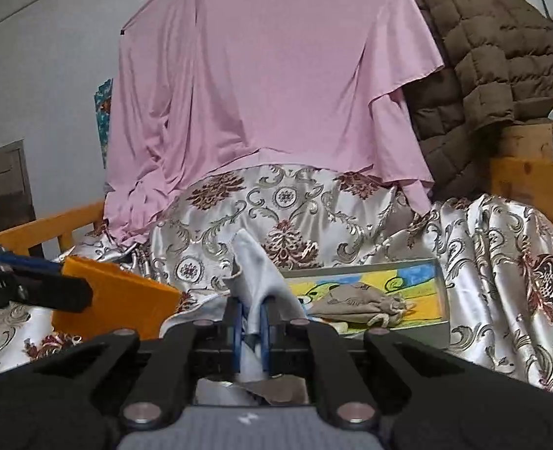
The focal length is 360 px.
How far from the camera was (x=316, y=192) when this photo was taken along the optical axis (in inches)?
32.32

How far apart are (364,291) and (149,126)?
1.05 m

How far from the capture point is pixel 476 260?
507 millimetres

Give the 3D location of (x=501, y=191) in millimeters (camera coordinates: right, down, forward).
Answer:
(499, -71, 691)

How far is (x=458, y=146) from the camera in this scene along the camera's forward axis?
2.529ft

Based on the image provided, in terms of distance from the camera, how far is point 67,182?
1379 mm

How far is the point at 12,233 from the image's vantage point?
62.7cm

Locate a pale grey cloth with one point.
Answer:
(260, 271)

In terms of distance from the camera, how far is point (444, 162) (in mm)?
801

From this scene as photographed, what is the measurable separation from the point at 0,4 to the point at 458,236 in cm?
220.3

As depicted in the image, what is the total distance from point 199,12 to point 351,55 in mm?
577

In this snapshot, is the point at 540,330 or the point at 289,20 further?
the point at 289,20

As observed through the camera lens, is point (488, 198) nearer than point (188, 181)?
Yes

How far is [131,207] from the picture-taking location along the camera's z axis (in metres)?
1.00

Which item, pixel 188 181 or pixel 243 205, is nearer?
pixel 243 205

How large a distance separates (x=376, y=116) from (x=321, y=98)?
322mm

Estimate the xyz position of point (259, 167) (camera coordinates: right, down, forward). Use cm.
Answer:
(-4.4, -14.8, 93.8)

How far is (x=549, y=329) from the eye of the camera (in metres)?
0.28
